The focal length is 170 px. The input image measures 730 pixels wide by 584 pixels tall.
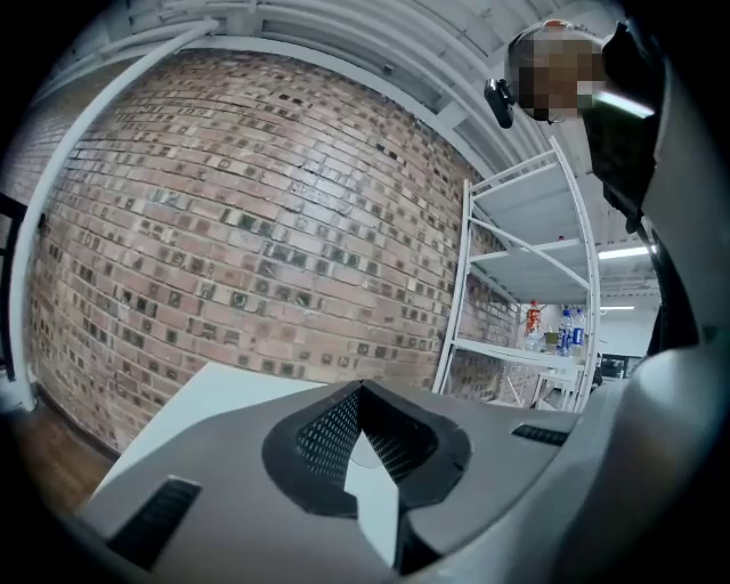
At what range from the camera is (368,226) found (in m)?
0.673

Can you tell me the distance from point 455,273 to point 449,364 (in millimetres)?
486

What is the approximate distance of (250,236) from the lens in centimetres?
49.0

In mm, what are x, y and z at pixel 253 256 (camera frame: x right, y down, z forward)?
(-358, -107, 494)

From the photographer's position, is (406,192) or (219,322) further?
(406,192)

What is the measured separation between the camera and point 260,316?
0.496m

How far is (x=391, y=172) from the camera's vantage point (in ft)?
2.422

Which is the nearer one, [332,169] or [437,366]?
[332,169]

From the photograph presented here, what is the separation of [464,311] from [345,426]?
1.030 metres

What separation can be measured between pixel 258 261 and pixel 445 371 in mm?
934

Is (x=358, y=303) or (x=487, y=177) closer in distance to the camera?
(x=358, y=303)

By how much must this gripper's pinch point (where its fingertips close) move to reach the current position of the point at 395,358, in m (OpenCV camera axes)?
(0.121, 0.245, 0.591)

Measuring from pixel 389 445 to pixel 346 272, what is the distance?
0.579m

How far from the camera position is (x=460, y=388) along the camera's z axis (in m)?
0.920

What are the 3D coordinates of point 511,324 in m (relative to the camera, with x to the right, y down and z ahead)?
(1.311, 0.317, 1.252)

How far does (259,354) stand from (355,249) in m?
0.499

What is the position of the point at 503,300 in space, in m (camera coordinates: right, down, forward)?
(1.116, 0.092, 1.167)

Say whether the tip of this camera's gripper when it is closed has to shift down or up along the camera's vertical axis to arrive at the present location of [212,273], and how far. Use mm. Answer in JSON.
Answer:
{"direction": "up", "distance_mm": 104}

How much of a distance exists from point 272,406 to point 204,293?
580 mm

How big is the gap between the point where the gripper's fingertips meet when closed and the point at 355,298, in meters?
0.528

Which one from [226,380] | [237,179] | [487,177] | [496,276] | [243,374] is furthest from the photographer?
[487,177]

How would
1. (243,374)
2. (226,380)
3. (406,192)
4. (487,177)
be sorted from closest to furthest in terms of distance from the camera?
1. (226,380)
2. (243,374)
3. (406,192)
4. (487,177)

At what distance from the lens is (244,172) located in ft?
1.558

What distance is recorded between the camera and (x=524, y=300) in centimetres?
107.8

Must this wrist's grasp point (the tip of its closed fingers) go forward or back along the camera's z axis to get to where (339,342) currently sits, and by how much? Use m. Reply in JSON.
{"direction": "forward", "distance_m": 0.492}

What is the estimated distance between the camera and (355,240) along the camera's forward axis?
2.119 ft

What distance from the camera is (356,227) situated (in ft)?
2.130
